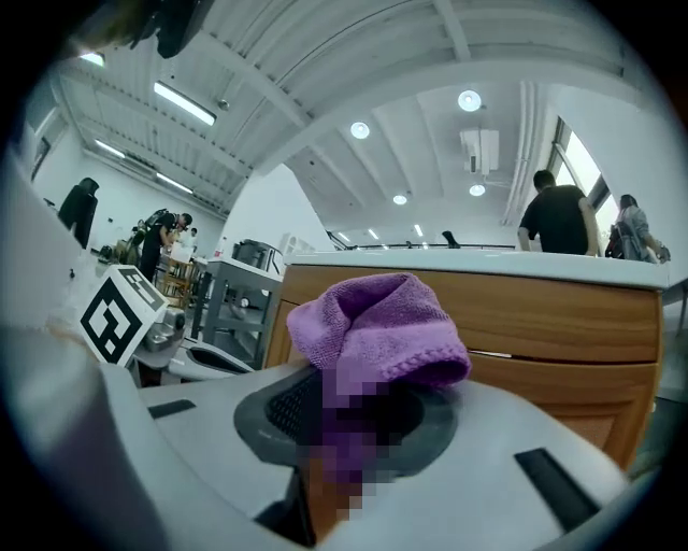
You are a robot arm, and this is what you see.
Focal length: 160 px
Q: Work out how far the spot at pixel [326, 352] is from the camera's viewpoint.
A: ~8.2 centimetres
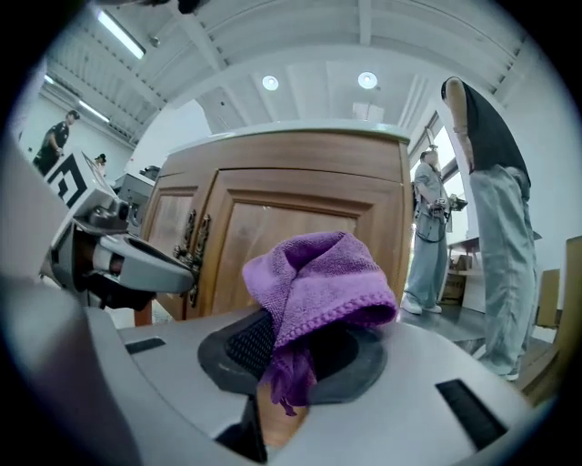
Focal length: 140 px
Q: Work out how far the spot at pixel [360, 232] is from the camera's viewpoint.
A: ~13.9 centimetres
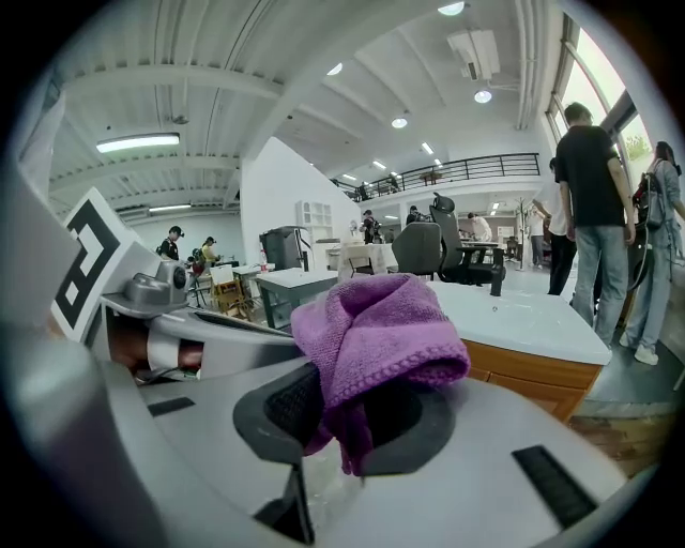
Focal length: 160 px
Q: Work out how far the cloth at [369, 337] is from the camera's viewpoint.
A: ~7.8 centimetres
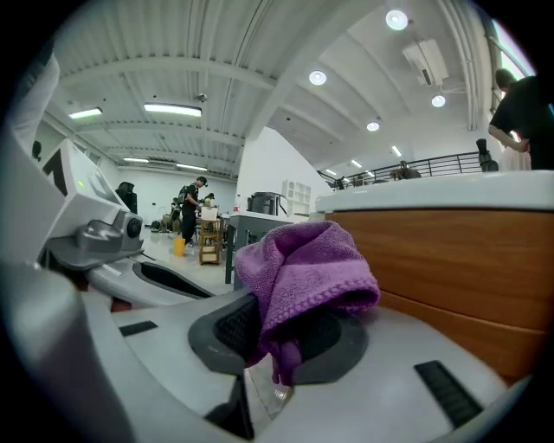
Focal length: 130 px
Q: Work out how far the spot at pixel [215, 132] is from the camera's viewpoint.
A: ~281.8 centimetres
